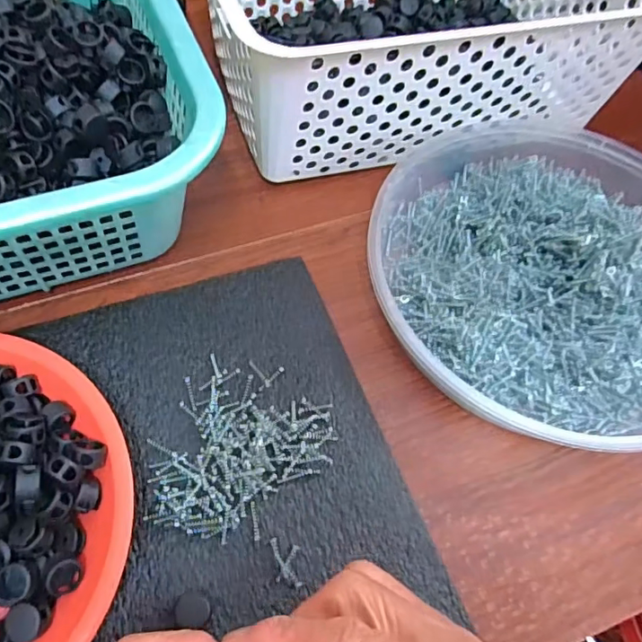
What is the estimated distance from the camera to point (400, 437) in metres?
0.313

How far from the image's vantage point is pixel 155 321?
315mm

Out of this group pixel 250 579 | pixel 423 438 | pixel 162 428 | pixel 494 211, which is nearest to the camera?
pixel 250 579

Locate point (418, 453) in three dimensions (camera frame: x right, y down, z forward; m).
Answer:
(0.055, 0.079, 0.310)

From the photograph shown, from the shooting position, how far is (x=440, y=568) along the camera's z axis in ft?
0.877

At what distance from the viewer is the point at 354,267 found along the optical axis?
0.365m

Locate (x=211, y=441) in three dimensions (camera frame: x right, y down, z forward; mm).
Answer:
(-61, 66, 275)

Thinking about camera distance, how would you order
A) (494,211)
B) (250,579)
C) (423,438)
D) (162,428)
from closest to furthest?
(250,579) < (162,428) < (423,438) < (494,211)

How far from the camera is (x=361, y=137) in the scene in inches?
14.62

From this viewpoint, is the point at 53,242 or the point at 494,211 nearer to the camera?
the point at 53,242

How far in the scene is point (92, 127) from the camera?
0.916 ft

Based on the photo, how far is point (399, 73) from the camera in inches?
13.06

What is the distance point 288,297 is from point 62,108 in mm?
170

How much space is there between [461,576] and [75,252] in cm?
27.7

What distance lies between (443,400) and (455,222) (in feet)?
0.407

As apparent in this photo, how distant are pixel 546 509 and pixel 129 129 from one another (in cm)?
32.0

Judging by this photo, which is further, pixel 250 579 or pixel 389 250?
pixel 389 250

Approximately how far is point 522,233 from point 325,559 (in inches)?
9.39

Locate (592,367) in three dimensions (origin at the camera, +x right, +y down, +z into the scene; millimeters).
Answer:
(158, 30, 332)

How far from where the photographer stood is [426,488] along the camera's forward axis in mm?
304

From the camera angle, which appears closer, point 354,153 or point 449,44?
point 449,44

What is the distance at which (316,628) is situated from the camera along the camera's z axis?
17.2 centimetres

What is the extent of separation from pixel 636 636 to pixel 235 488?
13.91 inches
